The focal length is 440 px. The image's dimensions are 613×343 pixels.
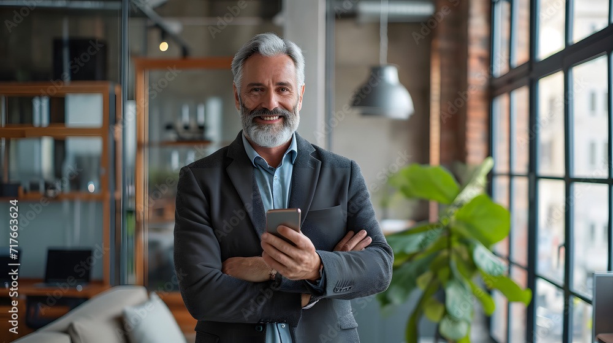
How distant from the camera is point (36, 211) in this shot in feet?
10.7

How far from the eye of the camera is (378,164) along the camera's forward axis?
4629mm

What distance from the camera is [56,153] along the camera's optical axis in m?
3.26

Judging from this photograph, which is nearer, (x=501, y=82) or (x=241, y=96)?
(x=241, y=96)

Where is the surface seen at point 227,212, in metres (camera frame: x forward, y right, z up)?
(1.04, -0.19, -0.10)

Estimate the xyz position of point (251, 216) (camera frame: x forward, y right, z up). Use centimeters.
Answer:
(104, -13, -11)

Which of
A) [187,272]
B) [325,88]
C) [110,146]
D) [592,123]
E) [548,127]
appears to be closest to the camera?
[187,272]

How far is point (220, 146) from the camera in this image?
12.4 ft

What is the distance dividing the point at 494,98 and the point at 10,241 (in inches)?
150

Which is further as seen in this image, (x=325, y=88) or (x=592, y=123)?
(x=325, y=88)

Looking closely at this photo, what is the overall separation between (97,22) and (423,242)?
10.3 feet

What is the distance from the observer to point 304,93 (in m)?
2.69

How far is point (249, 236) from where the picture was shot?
3.43 ft

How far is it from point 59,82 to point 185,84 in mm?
923

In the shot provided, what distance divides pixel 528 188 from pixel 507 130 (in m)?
0.60

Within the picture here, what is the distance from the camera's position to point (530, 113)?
288 centimetres

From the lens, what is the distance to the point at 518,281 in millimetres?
3158

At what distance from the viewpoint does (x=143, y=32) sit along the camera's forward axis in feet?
12.9

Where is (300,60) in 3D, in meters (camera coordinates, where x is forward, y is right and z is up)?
(1.04, -0.01, 0.26)

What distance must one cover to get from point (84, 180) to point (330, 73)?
2242 millimetres

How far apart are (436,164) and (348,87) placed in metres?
1.19

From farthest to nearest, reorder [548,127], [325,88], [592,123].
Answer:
1. [325,88]
2. [548,127]
3. [592,123]

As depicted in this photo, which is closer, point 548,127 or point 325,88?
point 548,127
